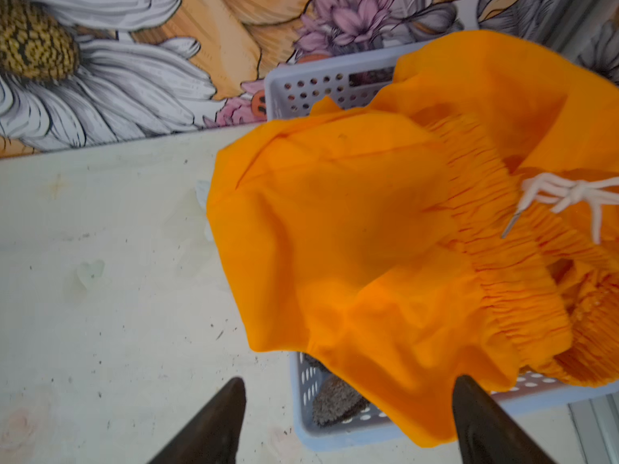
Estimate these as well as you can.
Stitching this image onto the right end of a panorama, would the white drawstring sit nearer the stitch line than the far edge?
no

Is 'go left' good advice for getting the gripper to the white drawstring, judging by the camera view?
no

